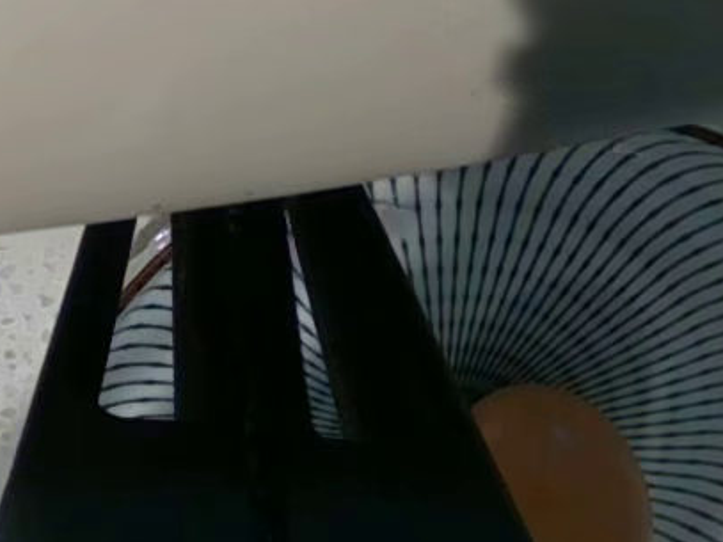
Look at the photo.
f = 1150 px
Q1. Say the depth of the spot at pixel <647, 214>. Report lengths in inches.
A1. 9.9 inches

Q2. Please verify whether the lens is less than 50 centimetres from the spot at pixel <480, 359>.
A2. Yes

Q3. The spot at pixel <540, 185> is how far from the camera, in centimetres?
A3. 24.6 centimetres

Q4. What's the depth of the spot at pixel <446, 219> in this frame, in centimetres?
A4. 24.4 centimetres

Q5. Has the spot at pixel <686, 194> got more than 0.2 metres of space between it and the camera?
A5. Yes

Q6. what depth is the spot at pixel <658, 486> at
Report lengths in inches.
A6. 11.4 inches

